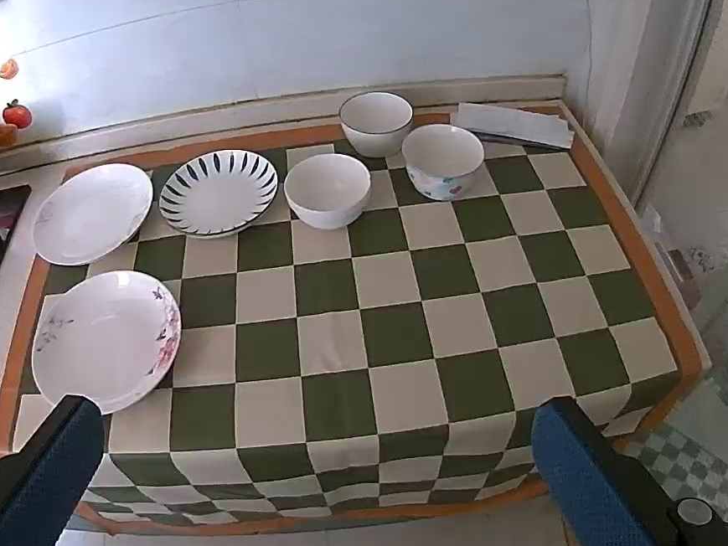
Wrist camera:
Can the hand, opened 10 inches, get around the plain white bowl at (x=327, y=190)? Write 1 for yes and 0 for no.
1
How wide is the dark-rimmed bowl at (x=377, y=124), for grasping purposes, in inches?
roughly 4.3 inches
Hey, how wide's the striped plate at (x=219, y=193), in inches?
roughly 7.2 inches
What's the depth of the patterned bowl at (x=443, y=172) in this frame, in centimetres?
roughly 72.6 centimetres
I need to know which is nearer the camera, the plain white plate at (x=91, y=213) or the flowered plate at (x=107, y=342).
the flowered plate
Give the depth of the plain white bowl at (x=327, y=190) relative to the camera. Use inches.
roughly 28.5 inches
